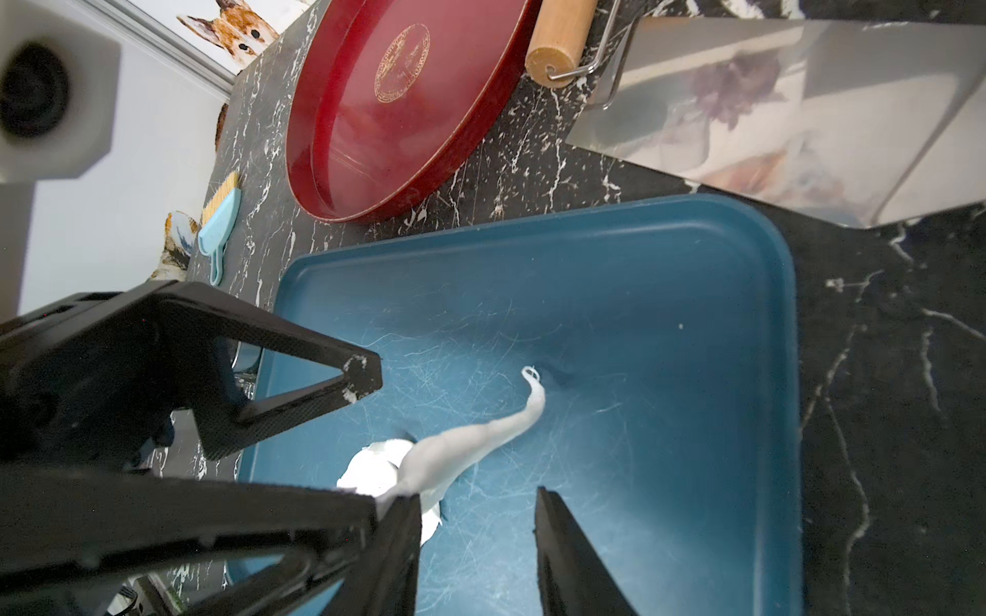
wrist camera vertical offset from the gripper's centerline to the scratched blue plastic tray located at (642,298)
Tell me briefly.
About 24 millimetres up.

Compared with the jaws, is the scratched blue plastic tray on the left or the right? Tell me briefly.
Right, that's it.

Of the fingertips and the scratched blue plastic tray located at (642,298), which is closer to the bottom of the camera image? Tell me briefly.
The fingertips are nearer the bottom of the camera image than the scratched blue plastic tray located at (642,298).

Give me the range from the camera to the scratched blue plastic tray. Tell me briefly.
Close to 155 millimetres.

